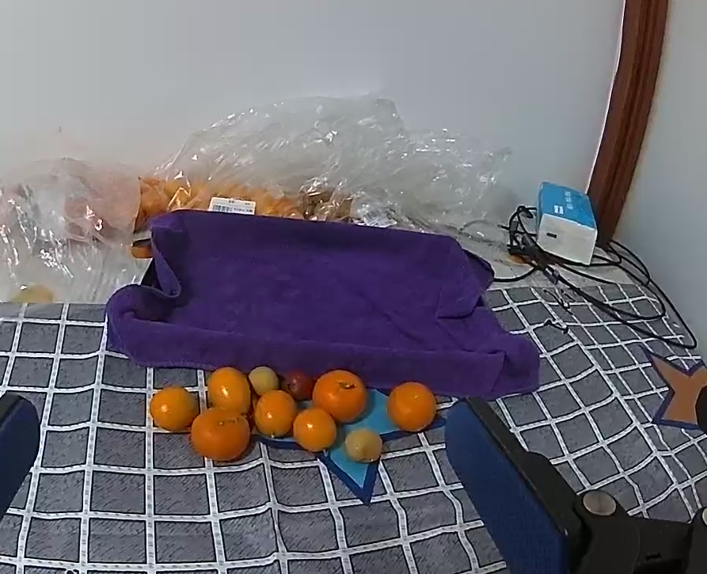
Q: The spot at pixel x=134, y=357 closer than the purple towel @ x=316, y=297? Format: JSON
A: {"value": true}
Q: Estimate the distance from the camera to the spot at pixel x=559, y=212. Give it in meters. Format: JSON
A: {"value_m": 0.650}
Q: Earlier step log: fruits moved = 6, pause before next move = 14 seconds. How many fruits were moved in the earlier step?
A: The earlier step moved 6 fruits.
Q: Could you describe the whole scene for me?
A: A purple towel is spread over something on a table covered with a grey cloth with a white grid pattern, and a group of mostly orange round fruits sits in front of it. Behind it are crumpled clear plastic bags against a pale wall, with a blue and white box and black cables to the right. Dark blue and black gripper parts show at the lower edges.
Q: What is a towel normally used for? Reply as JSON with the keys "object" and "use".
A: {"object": "towel", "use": "drying or wiping things"}
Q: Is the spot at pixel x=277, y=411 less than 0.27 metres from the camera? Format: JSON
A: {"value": false}
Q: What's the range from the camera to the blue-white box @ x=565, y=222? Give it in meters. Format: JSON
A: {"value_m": 0.637}
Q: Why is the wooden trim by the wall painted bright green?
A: It isn't green; the trim by the wall is reddish-brown.
